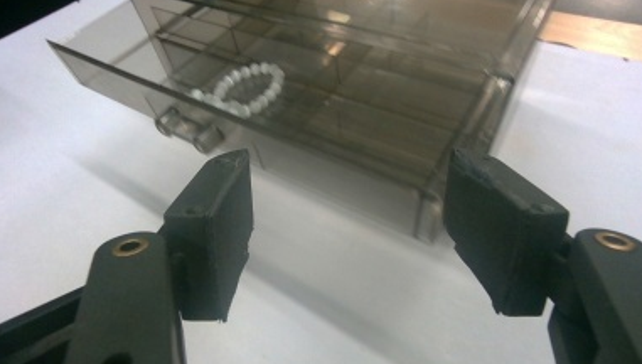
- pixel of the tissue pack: Not in frame.
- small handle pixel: [187, 130]
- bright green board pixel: Not in this picture.
